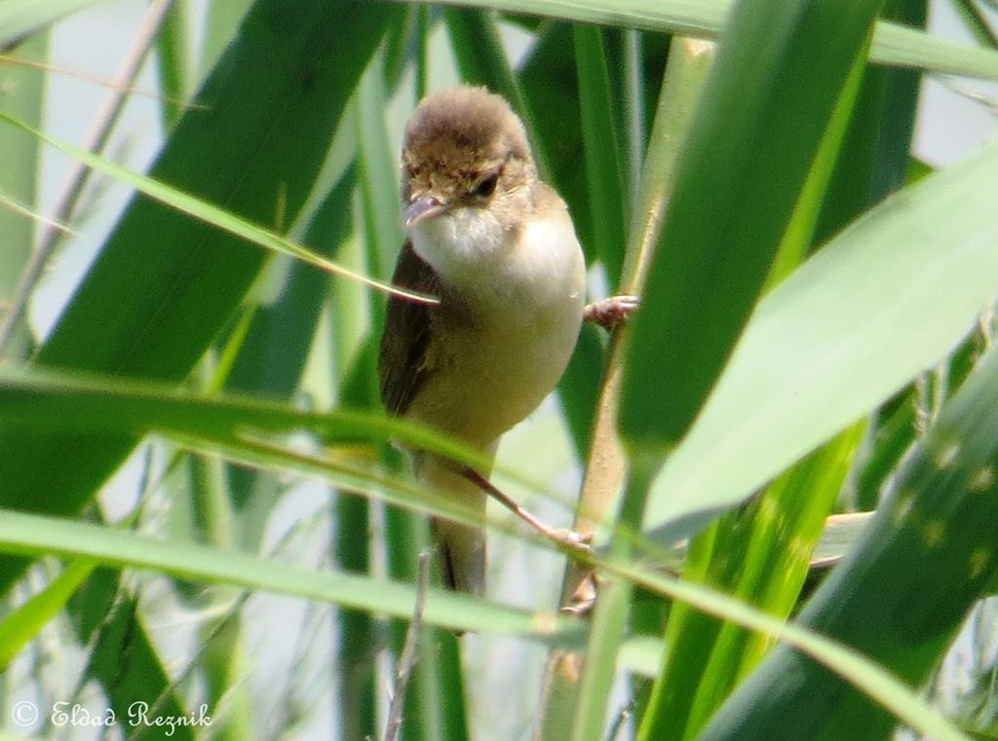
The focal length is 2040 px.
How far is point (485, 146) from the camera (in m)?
0.428
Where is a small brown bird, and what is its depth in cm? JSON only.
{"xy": [479, 294], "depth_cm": 44.5}
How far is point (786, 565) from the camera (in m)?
0.315
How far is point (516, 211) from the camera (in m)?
0.440
